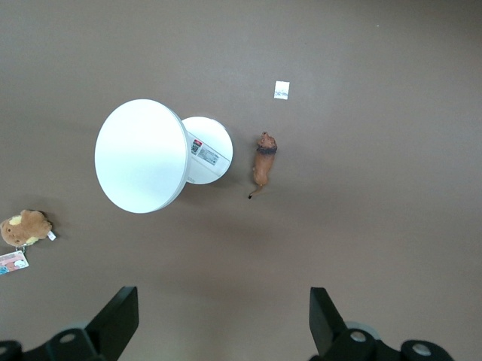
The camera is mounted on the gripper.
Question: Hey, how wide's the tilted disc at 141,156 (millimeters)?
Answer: 101 mm

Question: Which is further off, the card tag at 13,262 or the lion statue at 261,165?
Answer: the card tag

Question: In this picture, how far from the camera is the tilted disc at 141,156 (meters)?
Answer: 0.290 m

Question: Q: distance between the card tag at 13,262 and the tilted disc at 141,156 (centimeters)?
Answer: 49.8 cm

